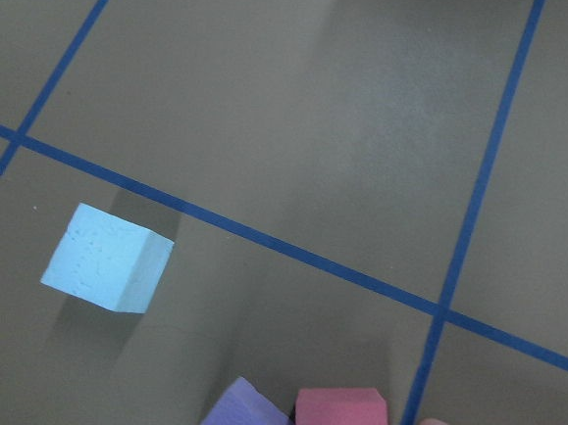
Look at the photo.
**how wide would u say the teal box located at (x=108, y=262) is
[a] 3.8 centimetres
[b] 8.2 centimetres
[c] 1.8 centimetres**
[b]

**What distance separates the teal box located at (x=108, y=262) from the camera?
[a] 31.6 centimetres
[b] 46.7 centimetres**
[a]

